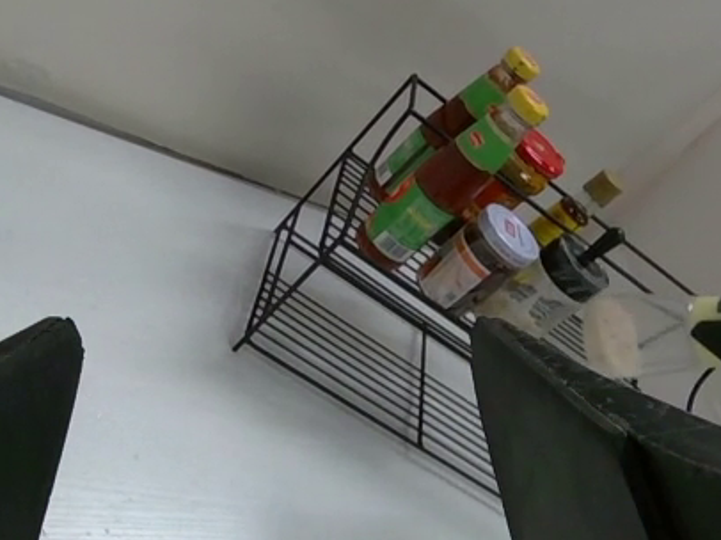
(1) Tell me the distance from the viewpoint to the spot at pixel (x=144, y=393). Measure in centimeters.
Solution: Maybe 55.0 cm.
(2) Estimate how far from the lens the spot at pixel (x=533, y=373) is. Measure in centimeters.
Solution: I'd estimate 11.5 cm.
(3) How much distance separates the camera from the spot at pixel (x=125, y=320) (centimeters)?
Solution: Roughly 58.1 cm from the viewpoint.
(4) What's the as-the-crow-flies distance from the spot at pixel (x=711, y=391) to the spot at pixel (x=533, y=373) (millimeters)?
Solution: Just about 904 mm.
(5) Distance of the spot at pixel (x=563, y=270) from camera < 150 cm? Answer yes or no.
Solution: Yes.
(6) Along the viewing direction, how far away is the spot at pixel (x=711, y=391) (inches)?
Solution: It's about 35.8 in away.
